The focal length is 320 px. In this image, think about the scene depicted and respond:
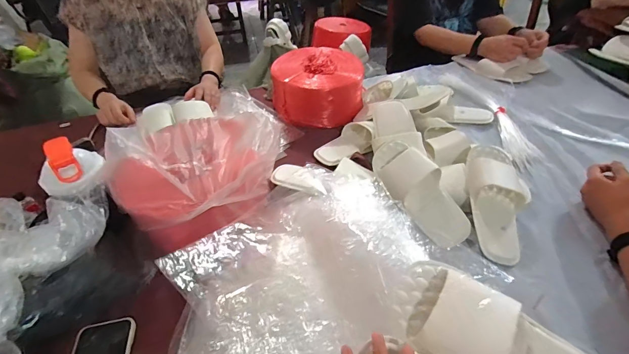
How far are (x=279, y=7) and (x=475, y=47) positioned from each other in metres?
2.064

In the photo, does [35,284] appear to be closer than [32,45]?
Yes

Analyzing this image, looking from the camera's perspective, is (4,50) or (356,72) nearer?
(356,72)

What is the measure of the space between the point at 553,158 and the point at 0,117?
1.922m

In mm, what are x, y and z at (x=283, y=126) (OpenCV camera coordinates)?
(-81, -132, 840)

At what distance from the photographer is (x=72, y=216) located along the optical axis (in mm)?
469

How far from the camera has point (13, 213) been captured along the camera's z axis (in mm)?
457

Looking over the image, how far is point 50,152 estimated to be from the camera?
504 millimetres

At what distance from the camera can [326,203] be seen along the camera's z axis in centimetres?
56.9

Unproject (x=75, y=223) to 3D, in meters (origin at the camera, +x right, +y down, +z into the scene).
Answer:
(-0.343, 0.066, 0.460)

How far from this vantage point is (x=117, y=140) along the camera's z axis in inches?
20.81

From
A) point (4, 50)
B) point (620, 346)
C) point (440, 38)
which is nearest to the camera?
point (620, 346)

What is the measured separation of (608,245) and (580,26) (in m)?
0.889

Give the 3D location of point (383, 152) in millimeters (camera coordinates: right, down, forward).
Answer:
(140, -49, 652)

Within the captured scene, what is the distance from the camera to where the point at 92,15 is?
3.130 ft

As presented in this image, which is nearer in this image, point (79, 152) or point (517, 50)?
point (79, 152)

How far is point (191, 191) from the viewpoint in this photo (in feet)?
1.715

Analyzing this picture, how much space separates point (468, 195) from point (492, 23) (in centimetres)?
85.8

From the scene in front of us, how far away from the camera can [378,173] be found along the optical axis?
2.105 ft

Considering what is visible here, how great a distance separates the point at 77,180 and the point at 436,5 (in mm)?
1206

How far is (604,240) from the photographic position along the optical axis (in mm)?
554

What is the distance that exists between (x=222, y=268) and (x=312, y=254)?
0.135 m

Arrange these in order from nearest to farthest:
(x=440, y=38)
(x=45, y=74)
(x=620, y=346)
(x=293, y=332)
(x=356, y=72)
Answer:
(x=293, y=332) < (x=620, y=346) < (x=356, y=72) < (x=440, y=38) < (x=45, y=74)
